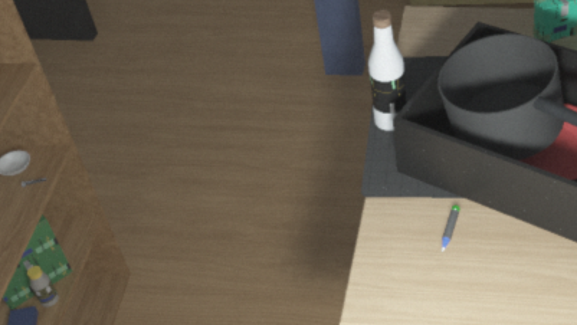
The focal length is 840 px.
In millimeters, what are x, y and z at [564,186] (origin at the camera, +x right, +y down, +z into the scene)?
(403, 37, 1200)

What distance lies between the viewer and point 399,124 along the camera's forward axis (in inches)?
52.87

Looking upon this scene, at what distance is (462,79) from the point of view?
4.789ft

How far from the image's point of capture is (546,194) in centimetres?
123.7

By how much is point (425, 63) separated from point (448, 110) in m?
0.277

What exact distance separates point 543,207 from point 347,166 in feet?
4.768

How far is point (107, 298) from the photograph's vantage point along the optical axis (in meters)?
2.466

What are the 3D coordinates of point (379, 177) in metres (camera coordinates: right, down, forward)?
(0.154, 0.026, 1.426)

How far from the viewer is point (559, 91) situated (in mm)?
1328

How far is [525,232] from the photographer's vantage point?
1298 mm

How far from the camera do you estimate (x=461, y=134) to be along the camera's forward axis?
4.528 feet

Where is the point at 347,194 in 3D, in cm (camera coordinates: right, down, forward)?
(18.3, 10.0, 261.2)

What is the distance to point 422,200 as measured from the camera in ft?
4.520

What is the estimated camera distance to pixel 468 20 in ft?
5.589

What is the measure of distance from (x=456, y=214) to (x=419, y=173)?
0.105 metres
